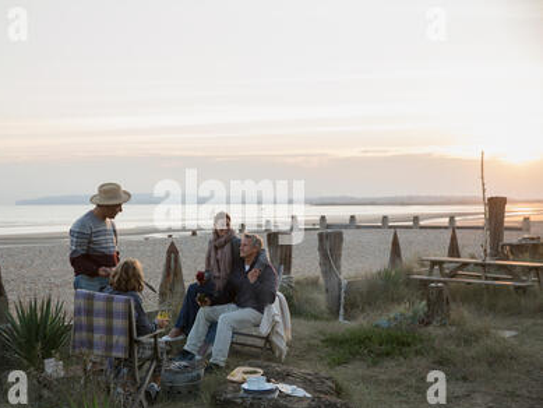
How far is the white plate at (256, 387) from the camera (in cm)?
480.1
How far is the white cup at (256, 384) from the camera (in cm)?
487.1
